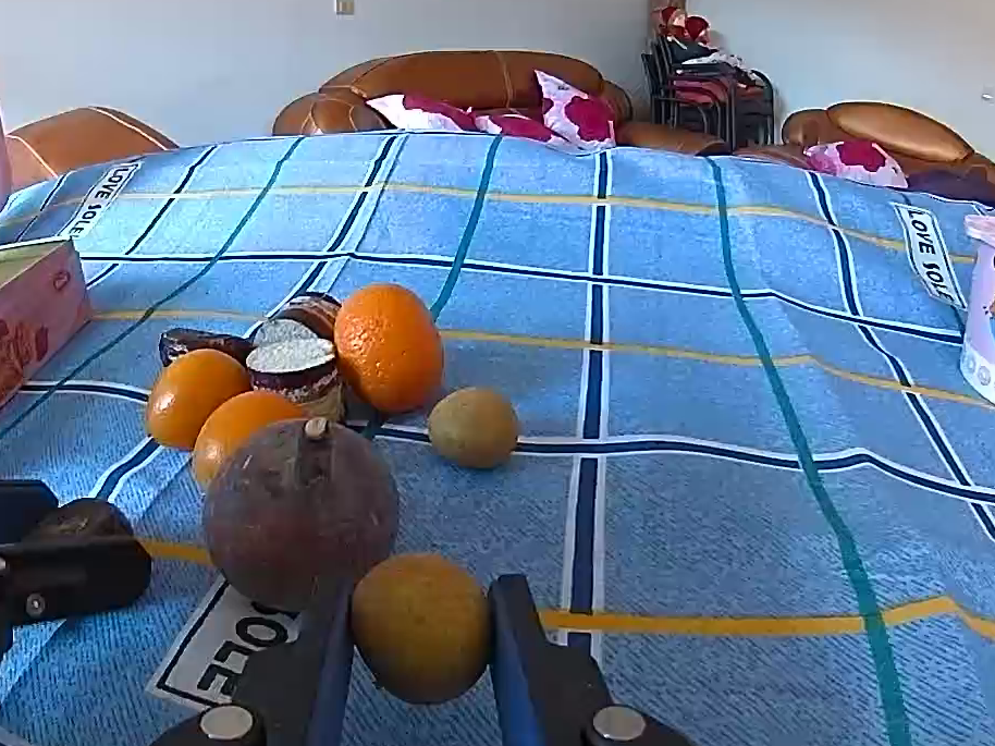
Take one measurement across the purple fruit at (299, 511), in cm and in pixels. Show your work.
Real size ~ 4.7 cm
Endpoints: (224, 577), (373, 448)
Apparent size = sqrt((373 - 224)**2 + (577 - 448)**2) = 197 px
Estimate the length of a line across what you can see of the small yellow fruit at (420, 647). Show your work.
Real size ~ 2.6 cm
Endpoints: (420, 552), (420, 704)
Apparent size = 704 - 552 = 152 px
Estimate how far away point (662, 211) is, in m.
0.380
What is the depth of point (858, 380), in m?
0.252
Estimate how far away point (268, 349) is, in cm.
23.7
